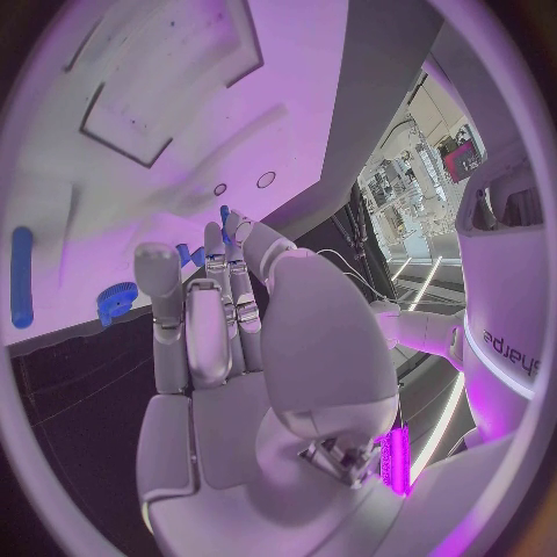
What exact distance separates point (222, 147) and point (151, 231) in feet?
0.29

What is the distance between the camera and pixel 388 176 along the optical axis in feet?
7.61

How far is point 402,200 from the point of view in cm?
229.3

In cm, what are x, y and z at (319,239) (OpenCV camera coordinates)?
(20.4, -13.4, 65.1)

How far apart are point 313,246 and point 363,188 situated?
3008mm

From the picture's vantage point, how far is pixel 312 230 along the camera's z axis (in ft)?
2.13

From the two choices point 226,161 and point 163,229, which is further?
point 163,229

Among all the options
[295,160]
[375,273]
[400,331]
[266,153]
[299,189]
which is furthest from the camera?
[375,273]

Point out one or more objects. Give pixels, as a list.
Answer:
- board (174,139)
- blue cylinder (21,276)

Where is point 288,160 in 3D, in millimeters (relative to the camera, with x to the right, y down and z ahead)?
(16, -98, 145)

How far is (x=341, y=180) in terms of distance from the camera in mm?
287

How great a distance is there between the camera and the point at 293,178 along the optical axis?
0.598ft

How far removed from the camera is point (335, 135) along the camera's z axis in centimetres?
14.0

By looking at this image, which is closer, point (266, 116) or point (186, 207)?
point (266, 116)

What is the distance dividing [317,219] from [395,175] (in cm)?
305.5

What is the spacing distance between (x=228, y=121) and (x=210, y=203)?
0.239ft

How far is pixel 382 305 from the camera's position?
1.267ft

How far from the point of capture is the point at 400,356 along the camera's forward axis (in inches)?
101.22
